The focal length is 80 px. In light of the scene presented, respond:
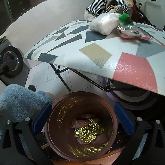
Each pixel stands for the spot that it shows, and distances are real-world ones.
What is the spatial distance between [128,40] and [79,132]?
47.6 cm

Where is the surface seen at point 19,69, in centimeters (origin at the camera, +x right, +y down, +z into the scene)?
(-97.4, -18.9, 89.6)

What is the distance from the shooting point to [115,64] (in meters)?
0.128

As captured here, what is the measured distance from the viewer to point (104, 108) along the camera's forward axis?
0.872ft

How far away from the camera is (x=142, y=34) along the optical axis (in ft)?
0.517

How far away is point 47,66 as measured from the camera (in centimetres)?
113.2

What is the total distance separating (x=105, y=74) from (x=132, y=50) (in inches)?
3.62

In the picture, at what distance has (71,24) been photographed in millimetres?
499

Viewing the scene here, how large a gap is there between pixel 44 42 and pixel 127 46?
0.403 metres

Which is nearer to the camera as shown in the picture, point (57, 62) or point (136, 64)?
point (136, 64)

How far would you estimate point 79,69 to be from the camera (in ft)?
0.525

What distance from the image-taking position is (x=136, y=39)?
16.2cm

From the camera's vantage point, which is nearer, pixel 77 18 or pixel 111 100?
pixel 111 100

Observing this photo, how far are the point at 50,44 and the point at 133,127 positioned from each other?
1.241 feet

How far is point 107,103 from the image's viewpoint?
0.242 meters

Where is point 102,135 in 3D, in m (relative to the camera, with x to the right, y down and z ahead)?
(0.116, 0.305, 0.366)

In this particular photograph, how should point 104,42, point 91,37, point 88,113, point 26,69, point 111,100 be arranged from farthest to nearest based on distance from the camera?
point 26,69 → point 111,100 → point 88,113 → point 91,37 → point 104,42
